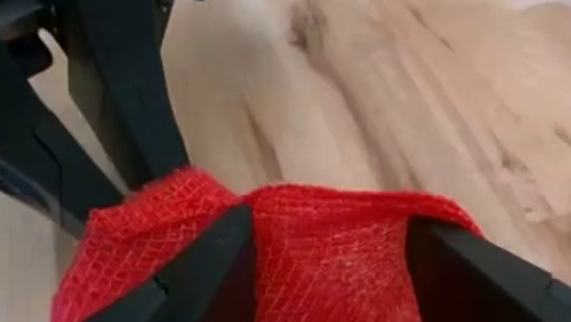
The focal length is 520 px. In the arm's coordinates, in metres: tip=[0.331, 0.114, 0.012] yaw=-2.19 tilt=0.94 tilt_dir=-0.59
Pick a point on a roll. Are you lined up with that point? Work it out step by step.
Roll: pixel (316, 287)
Where the gripper would land if lowered straight down: (340, 235)
Gap right in the image ≈ -0.005 m
Gap up in the image ≈ -0.012 m
Image right, in the arm's axes = (cos(yaw), sin(yaw)) = (cos(-2.19), sin(-2.19)) = (-0.580, -0.814)
Image up, in the arm's axes = (-sin(yaw), cos(yaw)) = (0.814, -0.580)
Move = gap right × image right + gap up × image up = -0.005 × (-0.580, -0.814) + (-0.012) × (0.814, -0.580) = (-0.007, 0.011) m
Goal = tip + move = (0.331, 0.114) + (-0.007, 0.011) = (0.324, 0.125) m
Length of the move = √((-0.007)² + 0.011²) = 0.013 m
Lined up (within 0.02 m)? 0.013 < 0.02, so yes
